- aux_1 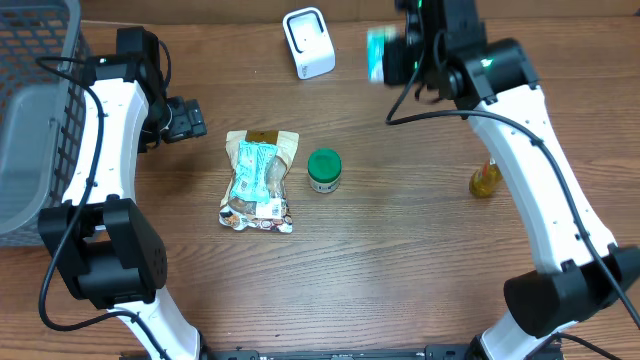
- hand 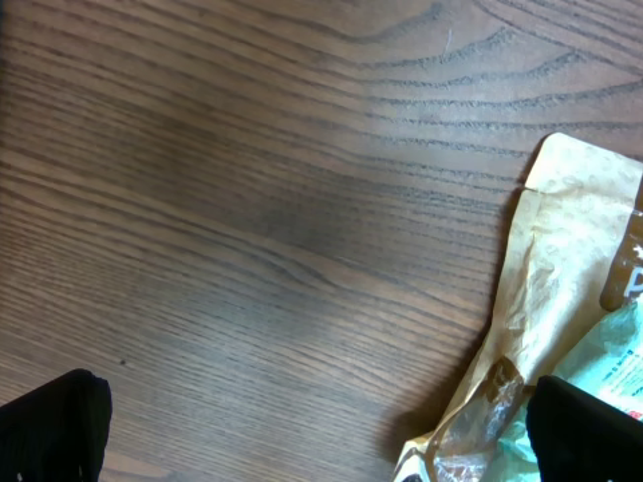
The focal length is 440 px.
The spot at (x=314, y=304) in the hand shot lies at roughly 0.223 m from the camera.
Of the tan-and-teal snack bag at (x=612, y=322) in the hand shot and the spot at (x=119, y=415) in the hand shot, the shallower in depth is the tan-and-teal snack bag at (x=612, y=322) in the hand shot.
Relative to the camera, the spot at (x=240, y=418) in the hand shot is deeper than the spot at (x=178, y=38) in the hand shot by 0.058 m.
